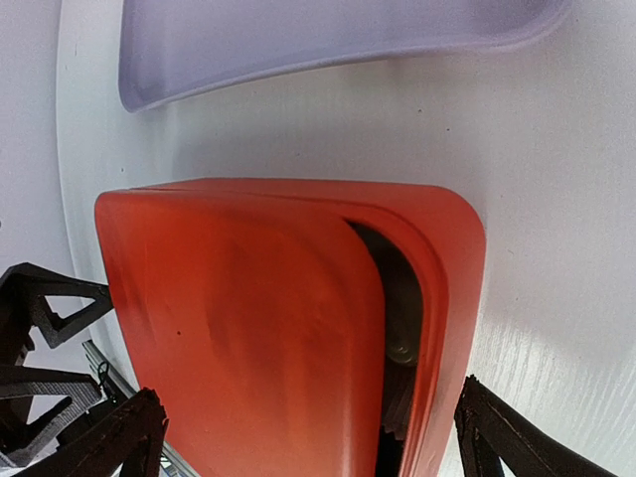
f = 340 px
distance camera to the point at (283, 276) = 3.4 inches.
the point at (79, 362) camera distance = 22.5 inches.
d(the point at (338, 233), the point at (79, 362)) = 29.3 inches.
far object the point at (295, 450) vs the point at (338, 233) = The point at (295, 450).
